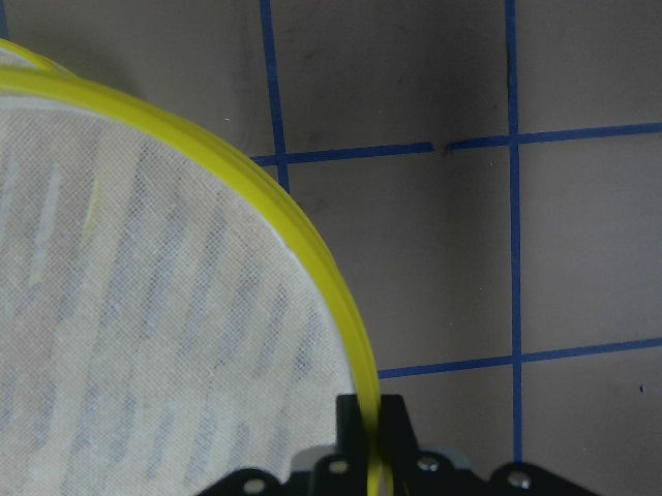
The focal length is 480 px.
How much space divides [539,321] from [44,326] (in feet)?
1.582

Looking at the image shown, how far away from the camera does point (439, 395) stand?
52.6 cm

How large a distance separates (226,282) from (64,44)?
402 millimetres

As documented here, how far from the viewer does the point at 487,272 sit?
506 millimetres

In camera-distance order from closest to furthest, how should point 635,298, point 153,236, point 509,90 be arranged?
1. point 153,236
2. point 509,90
3. point 635,298

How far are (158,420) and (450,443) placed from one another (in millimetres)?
443

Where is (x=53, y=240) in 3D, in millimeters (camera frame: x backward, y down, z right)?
(-156, -2, -93)

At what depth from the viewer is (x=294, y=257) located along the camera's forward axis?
0.155m

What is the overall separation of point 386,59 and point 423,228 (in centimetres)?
17.1

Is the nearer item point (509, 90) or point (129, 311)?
point (129, 311)

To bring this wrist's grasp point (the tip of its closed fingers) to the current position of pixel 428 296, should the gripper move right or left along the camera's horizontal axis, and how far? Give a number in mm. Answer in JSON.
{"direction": "right", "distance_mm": 86}

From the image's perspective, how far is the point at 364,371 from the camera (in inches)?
5.53

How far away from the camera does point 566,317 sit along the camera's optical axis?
521 millimetres

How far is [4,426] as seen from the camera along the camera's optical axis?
0.547ft

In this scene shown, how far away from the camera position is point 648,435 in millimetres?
553

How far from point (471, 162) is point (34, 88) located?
1.380ft

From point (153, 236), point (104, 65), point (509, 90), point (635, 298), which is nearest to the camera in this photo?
point (153, 236)

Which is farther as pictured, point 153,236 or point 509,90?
point 509,90

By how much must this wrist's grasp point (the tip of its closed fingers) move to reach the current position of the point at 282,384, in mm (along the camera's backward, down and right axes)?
(-8, -11, -30)

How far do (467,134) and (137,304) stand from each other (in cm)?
39.6

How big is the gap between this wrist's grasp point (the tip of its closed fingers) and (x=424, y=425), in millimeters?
406

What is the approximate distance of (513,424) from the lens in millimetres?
538

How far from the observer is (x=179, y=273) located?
160 mm

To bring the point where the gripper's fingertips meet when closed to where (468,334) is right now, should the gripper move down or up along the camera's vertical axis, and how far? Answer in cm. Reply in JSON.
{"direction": "down", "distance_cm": 3.7}

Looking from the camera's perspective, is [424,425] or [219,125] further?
[424,425]

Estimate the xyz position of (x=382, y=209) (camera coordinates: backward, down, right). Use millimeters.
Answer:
(-486, -36, 46)

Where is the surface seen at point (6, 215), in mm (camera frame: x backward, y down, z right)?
(-152, -9, -106)
